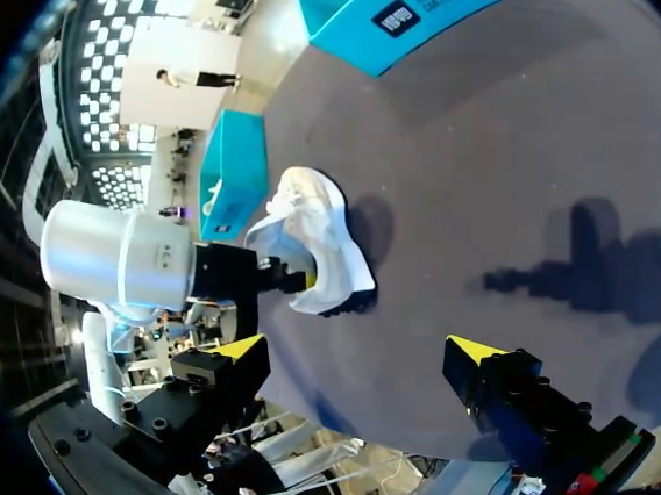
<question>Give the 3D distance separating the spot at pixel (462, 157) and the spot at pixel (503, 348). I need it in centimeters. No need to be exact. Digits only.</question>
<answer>23</answer>
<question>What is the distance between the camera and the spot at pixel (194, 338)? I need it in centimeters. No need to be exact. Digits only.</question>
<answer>419</answer>
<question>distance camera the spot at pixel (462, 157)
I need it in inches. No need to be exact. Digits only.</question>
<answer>10</answer>
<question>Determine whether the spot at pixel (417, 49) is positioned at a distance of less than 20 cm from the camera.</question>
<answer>no</answer>
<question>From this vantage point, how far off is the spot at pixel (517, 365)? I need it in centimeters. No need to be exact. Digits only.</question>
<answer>6</answer>
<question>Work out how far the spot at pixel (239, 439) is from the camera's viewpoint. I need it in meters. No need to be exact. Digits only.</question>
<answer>2.49</answer>
